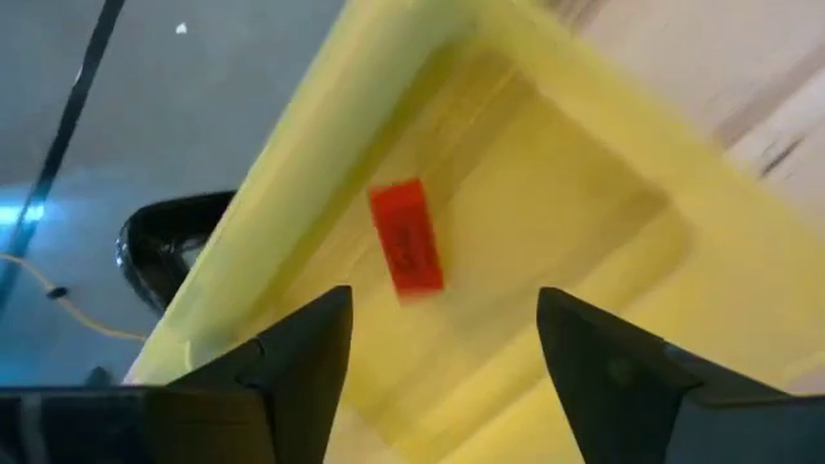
(1) is it lined up with the red eraser seen at (406, 239) within 0.03 m or not
Solution: yes
(2) Still short of the red eraser seen at (406, 239) after the jaws advance 0.03 m straight ahead?
Solution: yes
(3) Robot self-check: advance 0.095 m in gripper direction; still short of the yellow bin seen at (542, 232)?
Solution: no
(4) Up or down from the gripper's aim in the wrist cam: how far to the yellow bin seen at (542, 232)? Report lengths in m.
Solution: up: 0.004 m
(5) What is the lateral distance, with direction, from the gripper tips to the yellow bin seen at (542, 232)? Report lengths in m.
Solution: right: 0.037 m
